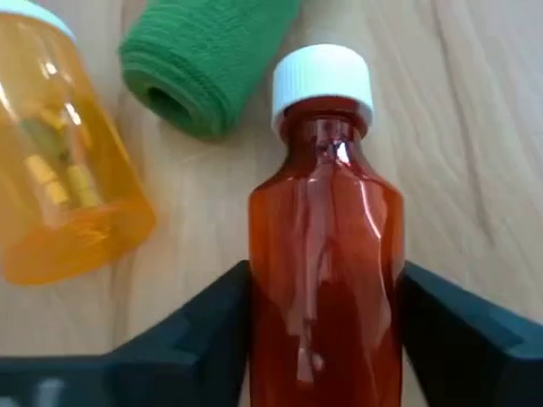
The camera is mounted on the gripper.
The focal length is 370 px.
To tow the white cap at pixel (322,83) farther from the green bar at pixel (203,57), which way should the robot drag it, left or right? Right
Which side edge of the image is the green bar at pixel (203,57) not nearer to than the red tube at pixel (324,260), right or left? Right
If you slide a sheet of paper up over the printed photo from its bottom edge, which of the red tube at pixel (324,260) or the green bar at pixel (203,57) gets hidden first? The red tube
